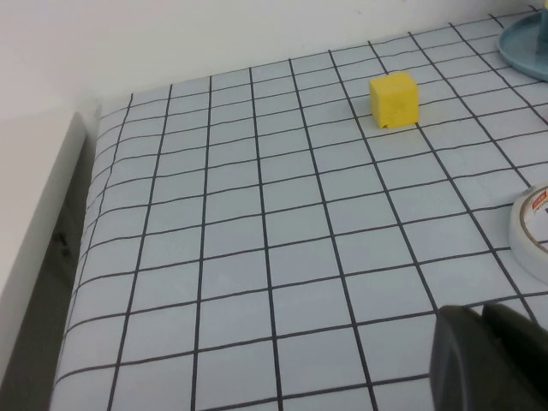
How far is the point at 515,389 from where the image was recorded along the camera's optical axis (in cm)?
7.7

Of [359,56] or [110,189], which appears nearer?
[110,189]

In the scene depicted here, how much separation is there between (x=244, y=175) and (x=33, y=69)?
0.980ft

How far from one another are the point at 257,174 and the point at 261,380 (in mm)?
199

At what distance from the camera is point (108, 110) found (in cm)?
58.8

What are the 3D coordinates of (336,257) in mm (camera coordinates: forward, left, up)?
(351, -42, -32)

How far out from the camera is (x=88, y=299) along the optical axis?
0.361 meters

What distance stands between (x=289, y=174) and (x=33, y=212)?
22.2 cm

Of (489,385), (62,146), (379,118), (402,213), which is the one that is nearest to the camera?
(489,385)

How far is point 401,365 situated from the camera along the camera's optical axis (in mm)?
282

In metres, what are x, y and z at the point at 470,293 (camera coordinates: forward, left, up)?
(0.310, -0.115, -0.049)

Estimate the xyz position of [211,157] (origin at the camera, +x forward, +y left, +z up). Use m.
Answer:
(0.476, 0.058, 0.049)

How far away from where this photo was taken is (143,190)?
45.3 centimetres

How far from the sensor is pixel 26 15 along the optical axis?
1.786ft

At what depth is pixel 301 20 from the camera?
593mm

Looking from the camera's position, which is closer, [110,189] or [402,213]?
[402,213]

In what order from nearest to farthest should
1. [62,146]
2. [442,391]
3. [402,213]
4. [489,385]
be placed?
[489,385]
[442,391]
[402,213]
[62,146]

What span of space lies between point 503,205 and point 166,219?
25.0cm

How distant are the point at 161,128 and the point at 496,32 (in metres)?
0.377

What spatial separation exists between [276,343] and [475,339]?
22.3 centimetres

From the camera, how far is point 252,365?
0.974 ft

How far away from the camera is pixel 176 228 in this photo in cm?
40.5

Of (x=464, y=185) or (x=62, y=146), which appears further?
(x=62, y=146)
